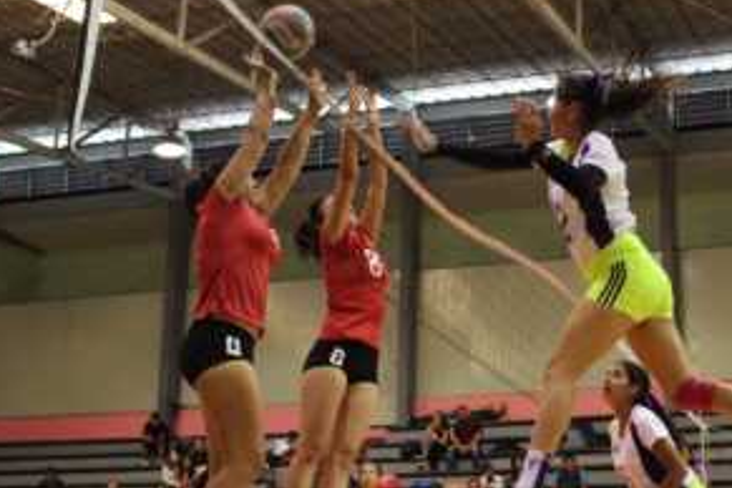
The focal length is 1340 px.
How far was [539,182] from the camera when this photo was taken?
22.5 meters

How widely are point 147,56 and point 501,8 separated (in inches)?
223

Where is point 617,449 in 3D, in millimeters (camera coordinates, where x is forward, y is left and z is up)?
(6700, -1274, -1042)

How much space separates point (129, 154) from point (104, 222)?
200cm

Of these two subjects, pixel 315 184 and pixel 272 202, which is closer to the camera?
pixel 272 202

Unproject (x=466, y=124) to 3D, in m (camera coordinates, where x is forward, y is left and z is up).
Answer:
(22.67, -1.70, 2.01)

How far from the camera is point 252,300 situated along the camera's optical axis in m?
5.68

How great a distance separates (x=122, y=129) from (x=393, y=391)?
22.3 feet

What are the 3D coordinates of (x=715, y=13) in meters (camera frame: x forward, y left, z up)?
(17.81, -4.69, 3.11)

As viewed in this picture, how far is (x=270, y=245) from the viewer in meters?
5.80

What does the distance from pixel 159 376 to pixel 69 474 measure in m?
2.66

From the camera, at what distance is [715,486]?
17.0 meters

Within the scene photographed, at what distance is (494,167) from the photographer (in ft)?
18.5

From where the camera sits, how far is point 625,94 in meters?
5.39

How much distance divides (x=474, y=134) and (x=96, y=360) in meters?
8.30

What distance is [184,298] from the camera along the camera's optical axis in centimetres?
2484

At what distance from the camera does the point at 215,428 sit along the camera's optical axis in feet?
18.2

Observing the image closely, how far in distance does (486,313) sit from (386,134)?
11.9 ft

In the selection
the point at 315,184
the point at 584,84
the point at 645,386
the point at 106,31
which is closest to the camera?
the point at 584,84

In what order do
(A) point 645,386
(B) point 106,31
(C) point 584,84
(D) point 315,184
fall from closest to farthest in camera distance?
1. (C) point 584,84
2. (A) point 645,386
3. (B) point 106,31
4. (D) point 315,184

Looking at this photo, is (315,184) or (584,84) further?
(315,184)

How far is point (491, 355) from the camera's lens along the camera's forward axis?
873 inches

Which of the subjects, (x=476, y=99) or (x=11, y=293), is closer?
(x=476, y=99)
